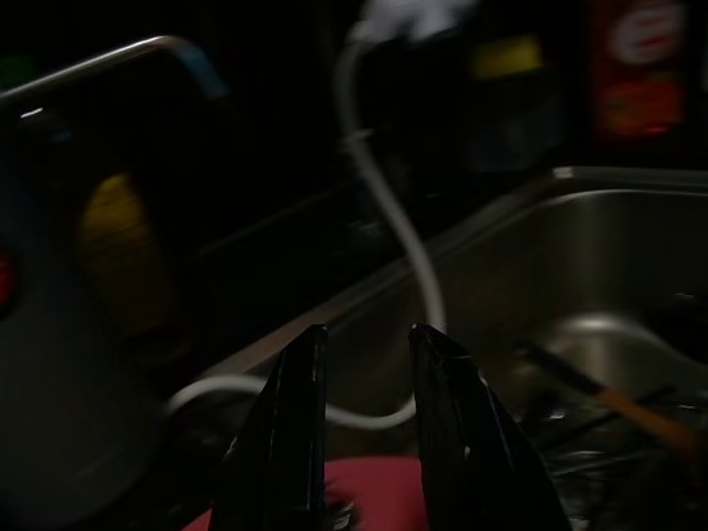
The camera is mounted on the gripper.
Prompt: I need to know: is pixel (59, 433) nearer the camera than pixel (636, 111) is?
Response: yes

Prompt: How far is pixel (7, 154) from me, looking through this camera?
Response: 266 mm

Prompt: distance camera pixel (612, 78)
Response: 645 mm

Prompt: Pixel (522, 334) from pixel (7, 154), distance?
Response: 568 mm

Prompt: Estimate the distance from the camera to pixel (522, 334).
Response: 662 mm

Prompt: camera to pixel (657, 382) distance pls
Response: 591 mm

Prompt: Report the depth value at pixel (500, 337).
Response: 651 mm

